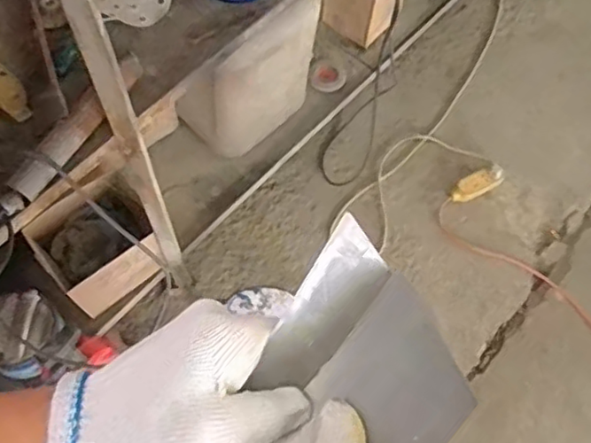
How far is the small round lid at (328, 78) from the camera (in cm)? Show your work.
Edges: (309, 77), (346, 77)
True size ≈ 9.6 cm
Size in the image = 346 - 309 = 37 px
Focal length ≈ 620 px
Depth = focal length × true size / size in the image = 620 × 9.6 / 37 = 160.9 cm
